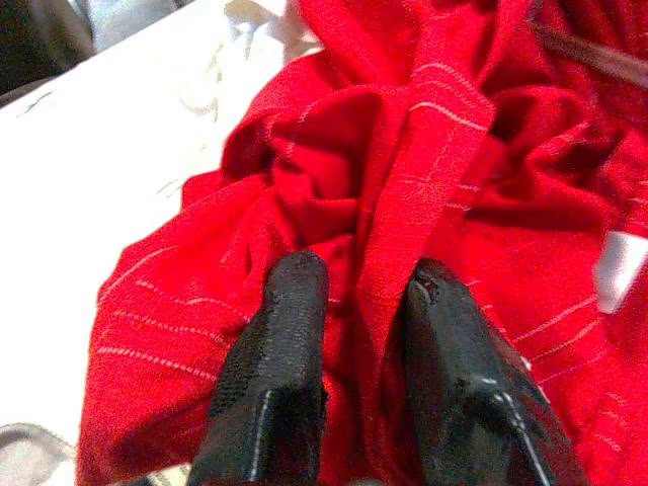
Input: How far away from the viewer does the spot at (360, 193) sit?
[a] 10.8 inches
[b] 6.4 inches
[c] 3.8 inches
Output: [c]
Input: Need depth of the spot at (612, 87) from the camera.
[a] 4.8 inches
[b] 8.8 inches
Output: [a]
Input: If I'm looking through this camera, how far away is the spot at (172, 454)?
[a] 1.8 inches
[b] 3.1 inches
Output: [b]
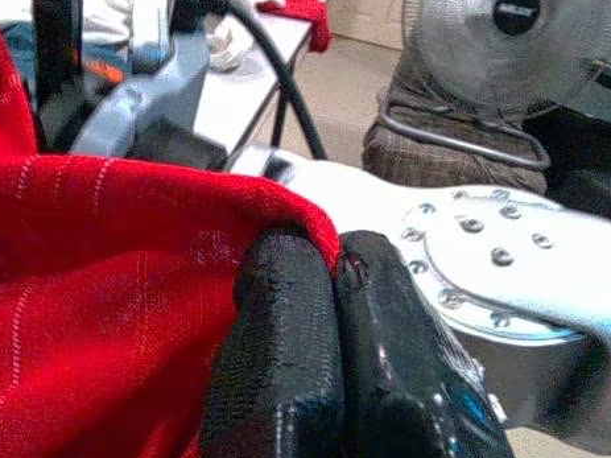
Input: How far away from the viewer does the spot at (333, 384) sit?
[a] 2.4 inches
[b] 1.3 inches
Output: [a]
Input: Need depth of the spot at (401, 325) from the camera.
[a] 1.5 inches
[b] 4.6 inches
[c] 8.0 inches
[d] 2.7 inches
Output: [d]
Input: If I'm looking through this camera, how far away is the spot at (96, 232)?
[a] 2.6 inches
[b] 4.0 inches
Output: [b]
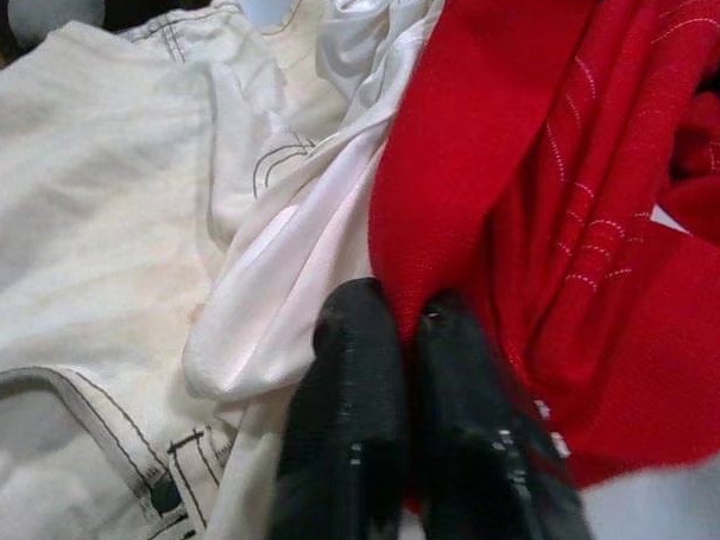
Input: How far away from the viewer does the spot at (361, 76) sit?
[a] 13.8 inches
[b] 2.7 inches
[c] 4.7 inches
[d] 8.0 inches
Output: [d]
Input: Need depth of the spot at (109, 402) from the camera.
[a] 1.4 inches
[b] 2.2 inches
[c] 3.4 inches
[d] 5.4 inches
Output: [d]
Input: If I'm looking through this camera, how far away is the spot at (10, 336)?
[a] 6.3 inches
[b] 1.6 inches
[c] 3.2 inches
[d] 12.3 inches
Output: [a]
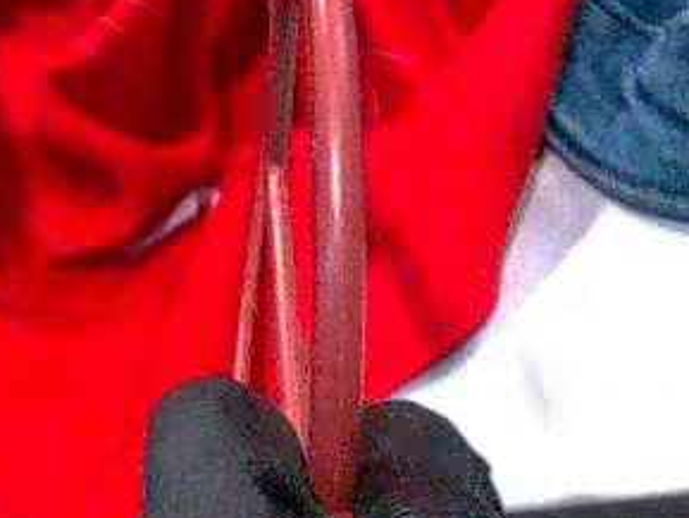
Input: How far away from the viewer does the spot at (652, 423) sit?
[a] 12.2 inches
[b] 6.6 inches
[c] 22.4 inches
Output: [b]
Input: Need depth of the spot at (394, 239) from the camera.
[a] 8.5 inches
[b] 4.0 inches
Output: [a]
Input: If I'm looking through this camera, how far away is the spot at (122, 1)?
[a] 5.2 inches
[b] 9.1 inches
Output: [b]
